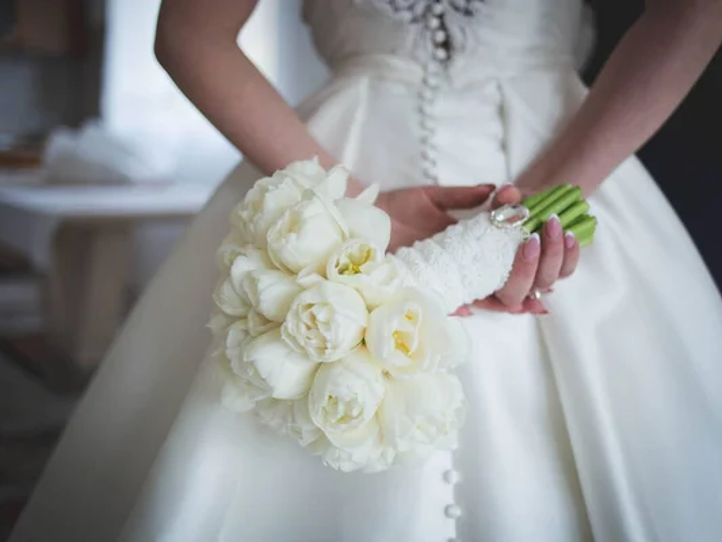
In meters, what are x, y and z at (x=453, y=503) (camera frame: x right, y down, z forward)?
(0.08, 0.20, 0.59)

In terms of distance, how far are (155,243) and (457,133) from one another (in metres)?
3.04

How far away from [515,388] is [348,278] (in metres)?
0.22

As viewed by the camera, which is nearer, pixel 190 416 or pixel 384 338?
pixel 384 338

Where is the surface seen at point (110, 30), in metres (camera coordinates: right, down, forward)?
(-1.59, -1.53, 4.46)

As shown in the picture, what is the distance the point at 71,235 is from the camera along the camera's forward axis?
2657 millimetres

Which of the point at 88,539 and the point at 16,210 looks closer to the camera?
the point at 88,539

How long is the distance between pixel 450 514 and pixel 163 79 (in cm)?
402

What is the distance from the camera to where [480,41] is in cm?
71

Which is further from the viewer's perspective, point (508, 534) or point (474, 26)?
point (474, 26)

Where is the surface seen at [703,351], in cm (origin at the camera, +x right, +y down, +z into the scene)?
(33, 8, 66)

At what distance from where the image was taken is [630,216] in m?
0.73

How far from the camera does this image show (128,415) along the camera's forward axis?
735mm

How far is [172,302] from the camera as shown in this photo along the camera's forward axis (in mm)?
763

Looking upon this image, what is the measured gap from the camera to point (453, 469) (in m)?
0.60

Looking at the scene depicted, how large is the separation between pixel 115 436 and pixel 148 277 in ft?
9.53

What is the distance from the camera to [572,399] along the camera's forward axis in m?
0.61

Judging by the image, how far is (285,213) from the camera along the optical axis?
524 millimetres

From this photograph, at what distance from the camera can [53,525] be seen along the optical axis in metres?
0.75

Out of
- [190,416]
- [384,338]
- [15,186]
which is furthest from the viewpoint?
[15,186]

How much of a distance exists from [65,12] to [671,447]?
5142 mm

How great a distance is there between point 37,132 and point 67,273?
2.86 metres

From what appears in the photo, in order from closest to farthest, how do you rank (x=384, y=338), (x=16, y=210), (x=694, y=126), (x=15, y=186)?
(x=384, y=338), (x=694, y=126), (x=16, y=210), (x=15, y=186)
